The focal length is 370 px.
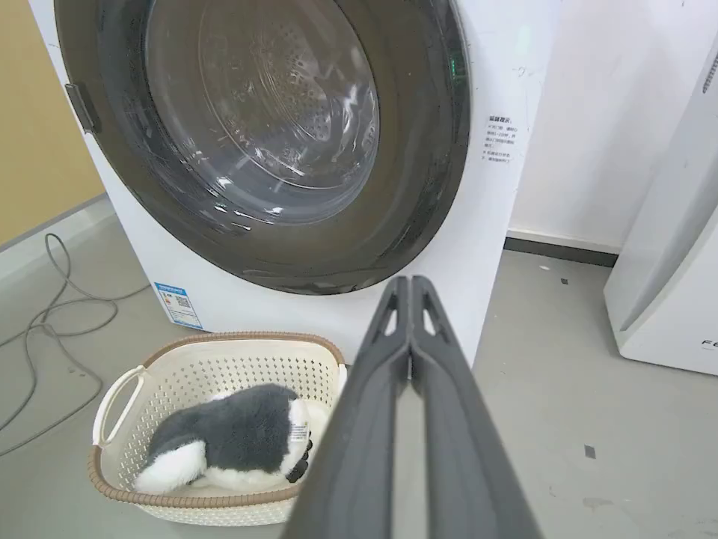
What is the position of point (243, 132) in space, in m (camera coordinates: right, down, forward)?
(-0.155, -0.187, 0.519)

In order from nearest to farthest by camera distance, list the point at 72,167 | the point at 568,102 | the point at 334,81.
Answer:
the point at 334,81, the point at 568,102, the point at 72,167

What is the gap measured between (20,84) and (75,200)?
310mm

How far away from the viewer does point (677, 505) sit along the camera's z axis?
47.3 cm

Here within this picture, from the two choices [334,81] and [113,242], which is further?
[113,242]

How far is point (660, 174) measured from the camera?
59.6 cm

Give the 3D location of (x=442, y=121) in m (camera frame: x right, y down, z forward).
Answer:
(0.077, -0.137, 0.331)

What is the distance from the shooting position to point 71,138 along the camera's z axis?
1.05m

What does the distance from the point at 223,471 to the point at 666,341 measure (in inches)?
29.81

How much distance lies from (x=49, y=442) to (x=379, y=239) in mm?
639

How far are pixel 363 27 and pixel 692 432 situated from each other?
0.79m

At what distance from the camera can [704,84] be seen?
48.3 cm

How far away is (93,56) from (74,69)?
3.0cm

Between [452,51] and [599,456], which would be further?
[599,456]

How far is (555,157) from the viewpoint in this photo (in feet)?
2.61

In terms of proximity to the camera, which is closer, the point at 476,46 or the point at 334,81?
the point at 476,46

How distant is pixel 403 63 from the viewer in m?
0.33

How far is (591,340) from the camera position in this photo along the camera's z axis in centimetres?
72.5

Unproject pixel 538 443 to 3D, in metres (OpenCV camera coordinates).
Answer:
(0.295, 0.286, 0.569)

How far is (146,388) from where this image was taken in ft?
1.82

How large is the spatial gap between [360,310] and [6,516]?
1.892 ft

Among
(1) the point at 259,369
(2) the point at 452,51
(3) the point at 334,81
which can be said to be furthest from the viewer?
(1) the point at 259,369

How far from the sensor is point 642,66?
2.084 feet
